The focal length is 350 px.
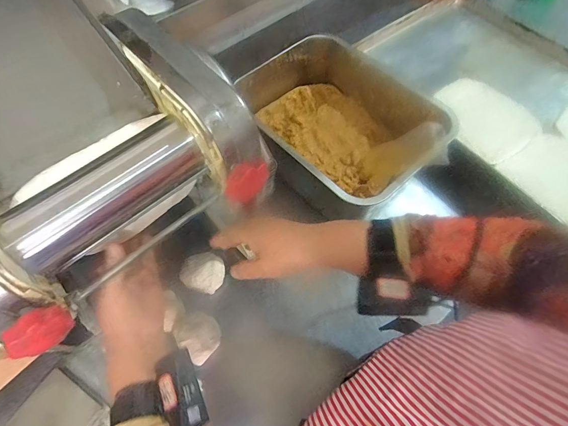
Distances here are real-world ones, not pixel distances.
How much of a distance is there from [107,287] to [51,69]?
0.23 meters

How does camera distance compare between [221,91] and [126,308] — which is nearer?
[221,91]

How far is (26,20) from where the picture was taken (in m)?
0.35

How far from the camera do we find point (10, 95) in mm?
338

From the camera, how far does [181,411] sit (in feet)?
1.03

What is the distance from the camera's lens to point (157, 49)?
13.46 inches

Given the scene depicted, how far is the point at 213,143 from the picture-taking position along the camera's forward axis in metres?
0.31

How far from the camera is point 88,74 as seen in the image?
1.160 feet

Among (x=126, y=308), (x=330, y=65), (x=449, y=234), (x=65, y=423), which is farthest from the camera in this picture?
(x=330, y=65)

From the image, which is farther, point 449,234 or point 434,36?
point 434,36

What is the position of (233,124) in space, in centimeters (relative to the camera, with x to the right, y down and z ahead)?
(-4.6, -8.0, 31.6)

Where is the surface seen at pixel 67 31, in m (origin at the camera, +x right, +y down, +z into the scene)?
(-0.220, -0.184, 0.352)

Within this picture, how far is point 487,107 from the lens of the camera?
2.457ft

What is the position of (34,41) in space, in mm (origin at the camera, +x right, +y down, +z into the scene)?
(-250, -171, 347)

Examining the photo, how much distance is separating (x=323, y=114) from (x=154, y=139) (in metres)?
0.41

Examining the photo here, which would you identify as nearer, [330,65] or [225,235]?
[225,235]

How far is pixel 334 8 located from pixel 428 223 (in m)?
1.03

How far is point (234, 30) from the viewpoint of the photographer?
949 mm

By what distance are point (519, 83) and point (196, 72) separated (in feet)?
2.70

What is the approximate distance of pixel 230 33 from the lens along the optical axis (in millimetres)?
954

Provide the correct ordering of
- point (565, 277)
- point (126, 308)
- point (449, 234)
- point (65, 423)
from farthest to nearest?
point (65, 423) > point (126, 308) > point (449, 234) > point (565, 277)

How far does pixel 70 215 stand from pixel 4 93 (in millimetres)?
141

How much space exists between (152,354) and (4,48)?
0.34 m
